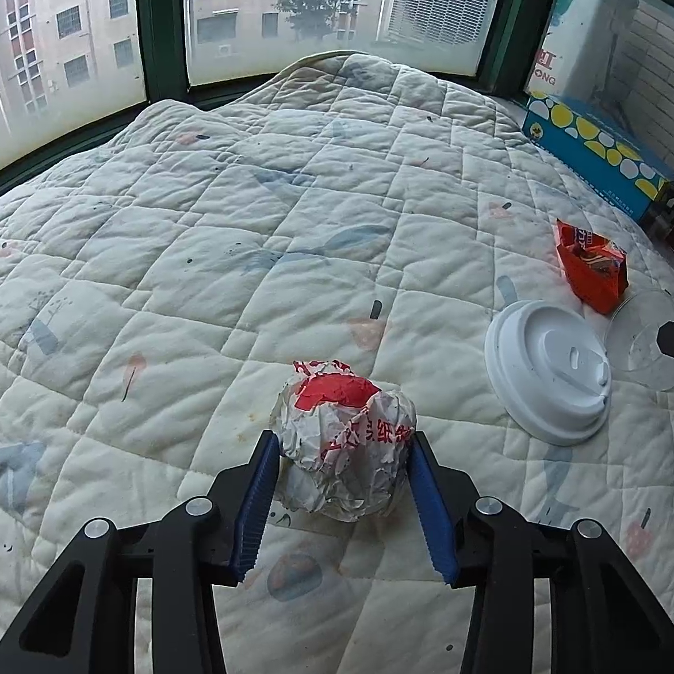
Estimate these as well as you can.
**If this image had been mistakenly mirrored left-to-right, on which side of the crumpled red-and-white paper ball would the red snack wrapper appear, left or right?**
left

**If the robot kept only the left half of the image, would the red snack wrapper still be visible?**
no

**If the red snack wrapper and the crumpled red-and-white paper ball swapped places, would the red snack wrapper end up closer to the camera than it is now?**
yes

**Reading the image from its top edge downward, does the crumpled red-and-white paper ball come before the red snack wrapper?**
no

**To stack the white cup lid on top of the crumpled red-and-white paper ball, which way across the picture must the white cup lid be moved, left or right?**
left

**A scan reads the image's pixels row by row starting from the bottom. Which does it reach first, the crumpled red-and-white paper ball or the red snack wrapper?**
the crumpled red-and-white paper ball

